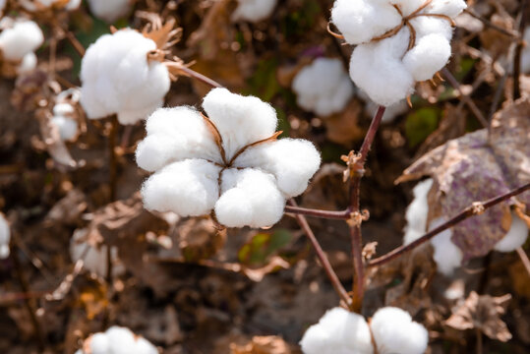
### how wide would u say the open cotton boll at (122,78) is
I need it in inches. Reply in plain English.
For the open cotton boll at (122,78), the width is 2.1 in.

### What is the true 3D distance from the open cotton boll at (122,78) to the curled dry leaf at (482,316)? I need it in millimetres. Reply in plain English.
Going straight from the open cotton boll at (122,78) to the curled dry leaf at (482,316) covers 265 mm.

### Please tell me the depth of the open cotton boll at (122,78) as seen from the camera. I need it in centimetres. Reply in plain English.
The distance between the lens and the open cotton boll at (122,78) is 53.9 cm.

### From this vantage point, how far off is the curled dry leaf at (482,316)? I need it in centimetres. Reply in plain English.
The range from the camera to the curled dry leaf at (482,316) is 59.9 cm.

